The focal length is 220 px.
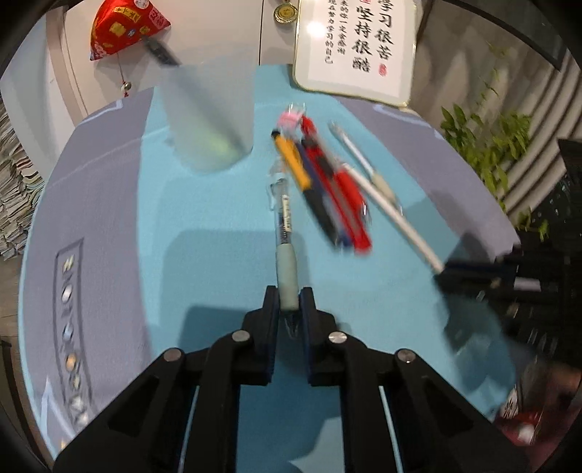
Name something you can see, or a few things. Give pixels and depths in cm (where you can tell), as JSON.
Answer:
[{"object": "clear pen", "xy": [286, 233]}, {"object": "teal mat", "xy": [218, 226], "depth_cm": 14.6}, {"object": "desk", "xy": [91, 175]}, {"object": "red pen", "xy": [349, 186], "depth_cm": 16.3}, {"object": "yellow pen", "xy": [295, 164], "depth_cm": 17.3}]

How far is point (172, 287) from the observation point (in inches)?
4.75

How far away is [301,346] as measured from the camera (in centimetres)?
11.2

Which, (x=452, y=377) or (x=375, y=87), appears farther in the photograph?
(x=375, y=87)

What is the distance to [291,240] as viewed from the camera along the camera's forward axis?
0.146 metres

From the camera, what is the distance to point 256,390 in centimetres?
9.7

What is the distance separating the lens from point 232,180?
0.169 m

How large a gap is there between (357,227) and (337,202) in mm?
24

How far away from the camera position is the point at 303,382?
0.102 m

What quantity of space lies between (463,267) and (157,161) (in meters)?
0.269

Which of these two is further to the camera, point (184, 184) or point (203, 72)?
point (184, 184)

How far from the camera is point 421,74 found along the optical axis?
1.890 ft

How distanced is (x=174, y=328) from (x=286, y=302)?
67 millimetres

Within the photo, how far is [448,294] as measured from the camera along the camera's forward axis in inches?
5.34

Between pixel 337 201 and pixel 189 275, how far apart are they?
11.4 centimetres

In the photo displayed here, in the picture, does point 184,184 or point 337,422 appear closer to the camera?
point 337,422

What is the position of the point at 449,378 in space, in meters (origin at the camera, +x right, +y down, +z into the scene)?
(0.108, 0.097, 0.102)

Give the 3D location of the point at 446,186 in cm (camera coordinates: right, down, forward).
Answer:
(17.2, -5.7, 20.1)
